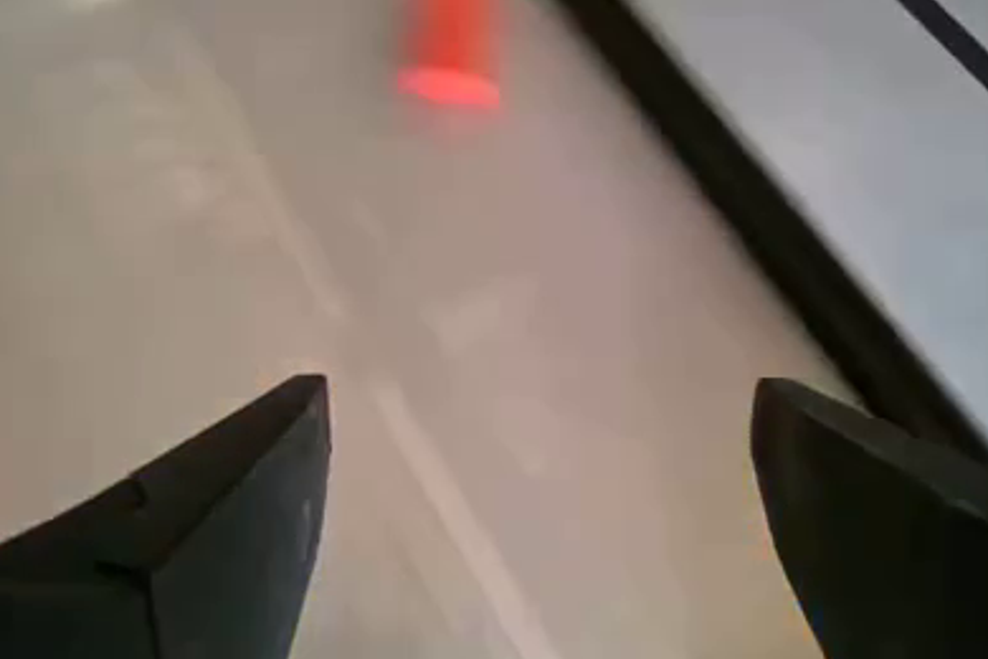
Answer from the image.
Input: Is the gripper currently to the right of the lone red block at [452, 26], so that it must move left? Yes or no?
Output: Yes
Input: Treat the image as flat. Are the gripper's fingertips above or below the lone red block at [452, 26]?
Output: Below
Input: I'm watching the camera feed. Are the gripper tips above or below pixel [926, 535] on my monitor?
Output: Above
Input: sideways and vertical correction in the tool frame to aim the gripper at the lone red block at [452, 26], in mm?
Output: 12mm left, 38mm up
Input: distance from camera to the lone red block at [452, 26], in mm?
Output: Approx. 329mm
